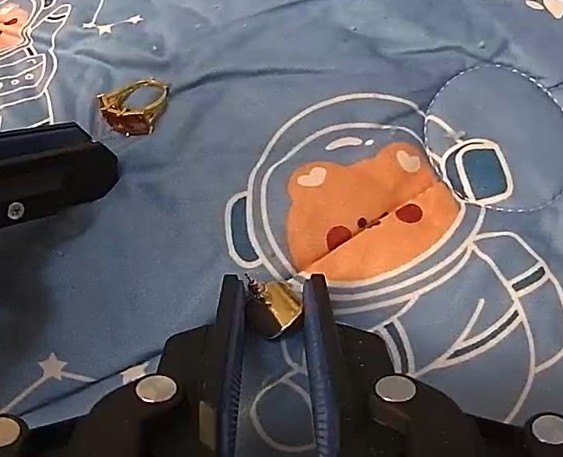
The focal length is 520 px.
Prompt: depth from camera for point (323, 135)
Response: 151 mm

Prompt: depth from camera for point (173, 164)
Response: 154 mm

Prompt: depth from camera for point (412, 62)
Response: 159 mm

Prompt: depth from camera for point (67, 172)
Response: 140 mm

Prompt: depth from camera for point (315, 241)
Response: 136 mm

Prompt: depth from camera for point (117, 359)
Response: 125 mm

